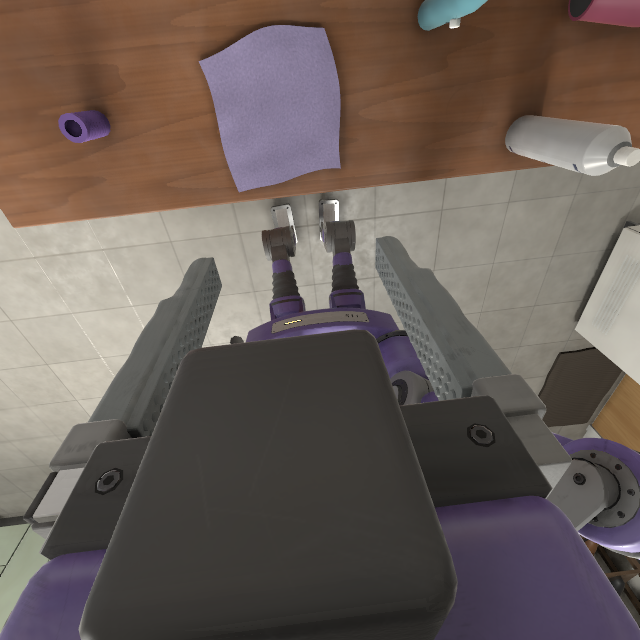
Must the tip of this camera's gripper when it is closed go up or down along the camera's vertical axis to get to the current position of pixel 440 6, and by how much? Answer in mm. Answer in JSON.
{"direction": "up", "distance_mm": 289}

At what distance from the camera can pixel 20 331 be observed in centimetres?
162.3

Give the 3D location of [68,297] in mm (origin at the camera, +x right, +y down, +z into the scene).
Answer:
(-1199, -107, 1533)

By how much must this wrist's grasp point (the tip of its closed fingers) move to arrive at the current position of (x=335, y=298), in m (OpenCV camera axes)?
(0.057, -0.033, 0.778)

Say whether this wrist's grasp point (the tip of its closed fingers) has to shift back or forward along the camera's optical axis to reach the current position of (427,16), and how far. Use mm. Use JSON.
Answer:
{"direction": "forward", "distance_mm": 193}

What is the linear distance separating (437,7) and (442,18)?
0.011 metres

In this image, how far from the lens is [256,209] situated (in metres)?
1.360

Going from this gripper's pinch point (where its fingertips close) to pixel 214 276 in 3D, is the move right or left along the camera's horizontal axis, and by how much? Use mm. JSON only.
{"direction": "left", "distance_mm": 40}

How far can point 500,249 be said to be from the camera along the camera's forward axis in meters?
1.561

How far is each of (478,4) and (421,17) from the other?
0.117 meters

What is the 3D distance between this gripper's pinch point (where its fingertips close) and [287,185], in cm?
36.4

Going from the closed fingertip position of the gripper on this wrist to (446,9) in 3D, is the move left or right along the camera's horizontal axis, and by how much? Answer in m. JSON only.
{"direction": "right", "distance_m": 0.137}

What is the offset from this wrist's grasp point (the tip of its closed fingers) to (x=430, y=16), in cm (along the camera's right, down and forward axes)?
(13.3, -30.3, 18.7)

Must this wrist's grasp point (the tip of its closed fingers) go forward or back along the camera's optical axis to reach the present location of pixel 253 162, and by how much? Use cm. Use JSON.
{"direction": "forward", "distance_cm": 29.1}

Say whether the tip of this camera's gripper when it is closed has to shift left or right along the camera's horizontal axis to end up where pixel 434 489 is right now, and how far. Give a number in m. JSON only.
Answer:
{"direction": "right", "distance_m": 0.030}

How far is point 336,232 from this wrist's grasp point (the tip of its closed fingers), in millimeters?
869

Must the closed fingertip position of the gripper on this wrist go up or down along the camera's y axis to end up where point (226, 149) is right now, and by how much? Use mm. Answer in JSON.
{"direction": "up", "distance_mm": 205}

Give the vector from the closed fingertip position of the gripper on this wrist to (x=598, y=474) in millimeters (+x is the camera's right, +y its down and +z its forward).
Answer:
(269, 173, 132)

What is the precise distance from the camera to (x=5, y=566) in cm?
232.2
